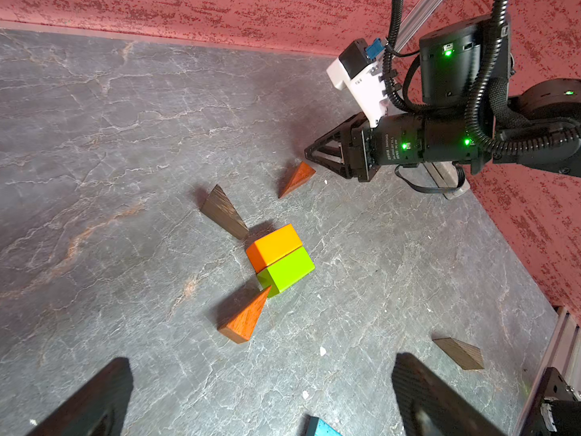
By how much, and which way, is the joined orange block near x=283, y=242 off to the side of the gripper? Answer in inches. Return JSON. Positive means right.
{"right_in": 1.0}
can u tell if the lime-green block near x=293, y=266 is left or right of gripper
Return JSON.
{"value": "right"}
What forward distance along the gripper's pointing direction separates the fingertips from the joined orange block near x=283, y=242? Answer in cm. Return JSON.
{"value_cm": 21.0}
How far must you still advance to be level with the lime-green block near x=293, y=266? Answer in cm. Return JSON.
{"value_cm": 19.2}
